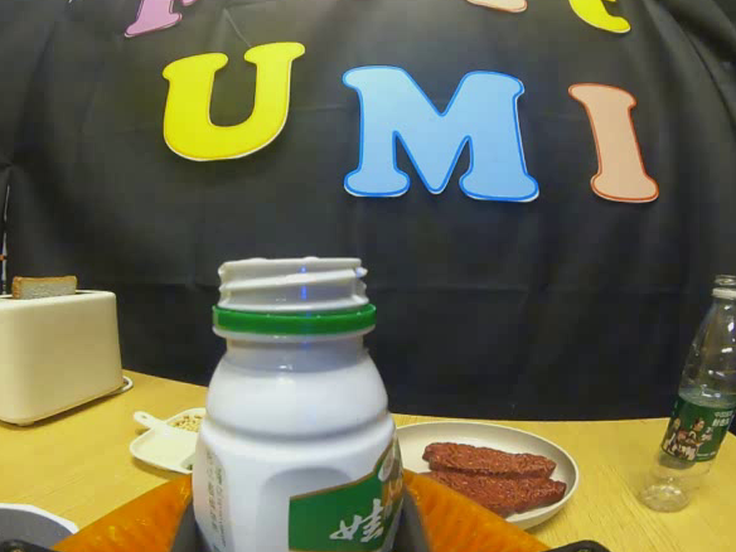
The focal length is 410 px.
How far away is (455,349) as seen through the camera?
0.67 meters

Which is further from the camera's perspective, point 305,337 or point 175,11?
point 175,11

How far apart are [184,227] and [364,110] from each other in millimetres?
431

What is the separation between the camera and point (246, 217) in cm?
73.3

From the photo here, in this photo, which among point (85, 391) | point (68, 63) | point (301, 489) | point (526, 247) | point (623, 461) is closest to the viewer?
point (301, 489)

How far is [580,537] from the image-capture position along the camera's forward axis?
0.20 meters

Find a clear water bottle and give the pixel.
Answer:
(702, 395)

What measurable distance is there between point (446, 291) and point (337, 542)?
2.017ft

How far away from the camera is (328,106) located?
0.71 meters

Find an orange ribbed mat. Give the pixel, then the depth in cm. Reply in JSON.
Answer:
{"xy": [132, 527], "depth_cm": 7.6}

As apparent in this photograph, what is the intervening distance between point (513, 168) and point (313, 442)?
0.69m

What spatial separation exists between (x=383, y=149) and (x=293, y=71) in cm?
27.5

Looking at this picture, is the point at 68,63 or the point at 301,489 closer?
the point at 301,489

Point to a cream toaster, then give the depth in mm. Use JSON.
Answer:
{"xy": [42, 354], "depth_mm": 363}

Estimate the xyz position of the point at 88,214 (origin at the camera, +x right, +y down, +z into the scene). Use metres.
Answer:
(-0.636, -0.180, 0.793)

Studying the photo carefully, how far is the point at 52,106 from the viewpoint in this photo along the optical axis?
80.1cm

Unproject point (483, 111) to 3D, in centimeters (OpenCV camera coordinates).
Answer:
(21.4, -33.6, 66.7)

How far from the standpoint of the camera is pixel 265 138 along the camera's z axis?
73.0 centimetres

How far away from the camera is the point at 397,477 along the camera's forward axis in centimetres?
9.6

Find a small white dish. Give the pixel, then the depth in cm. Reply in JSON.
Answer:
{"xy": [164, 442], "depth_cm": 32.0}

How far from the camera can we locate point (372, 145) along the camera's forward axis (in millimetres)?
697

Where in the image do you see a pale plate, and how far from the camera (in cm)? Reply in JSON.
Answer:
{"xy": [565, 468], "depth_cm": 26.0}
